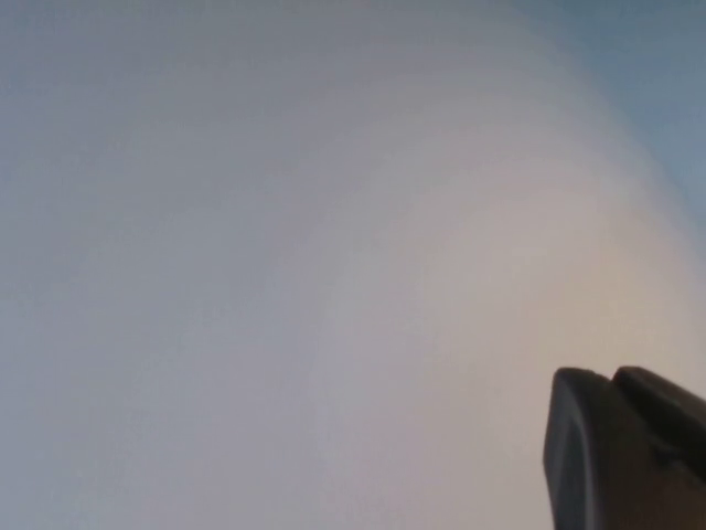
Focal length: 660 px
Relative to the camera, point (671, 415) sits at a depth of 9.1 centimeters.
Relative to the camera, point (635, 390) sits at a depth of 10.0 centimeters.
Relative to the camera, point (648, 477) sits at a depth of 7.5 centimeters.
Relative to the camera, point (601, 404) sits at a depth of 9.4 centimeters.
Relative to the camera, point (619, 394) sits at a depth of 9.8 centimeters.
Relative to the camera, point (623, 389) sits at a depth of 10.1 centimeters.
